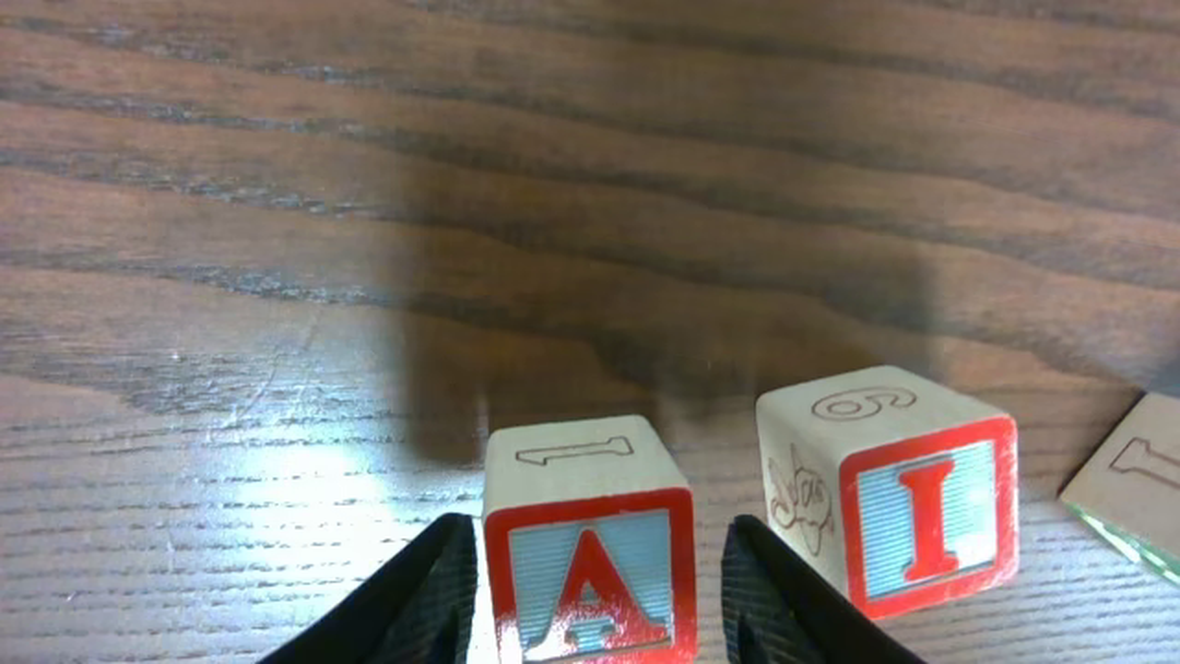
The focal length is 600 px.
width of the block located at 887,449? A rough figure will do. Reply in plain English.

The breadth of the block located at 887,449 is about 41 mm.

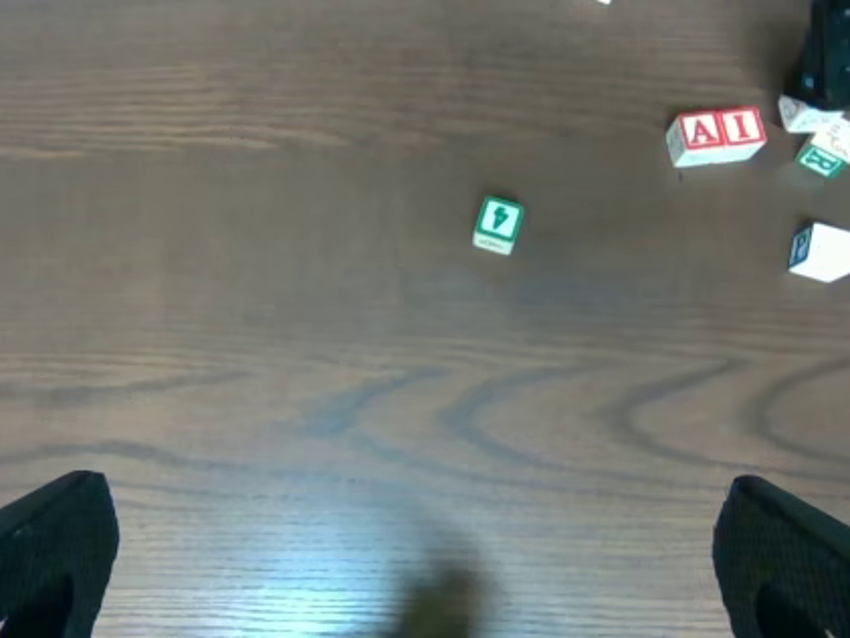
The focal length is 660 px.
width of the red-edged block? A rough figure will do. Reply in plain English.

The breadth of the red-edged block is about 37 mm.

